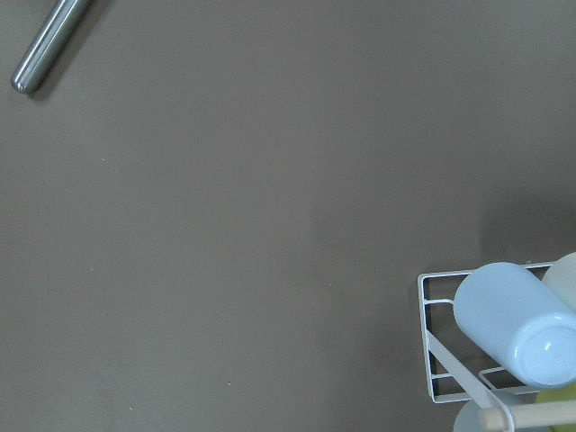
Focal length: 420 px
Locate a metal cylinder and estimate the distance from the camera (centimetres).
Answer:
column 49, row 46, 43.3 cm
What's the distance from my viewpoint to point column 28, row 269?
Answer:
45.2 cm
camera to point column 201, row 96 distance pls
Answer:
44.3 cm
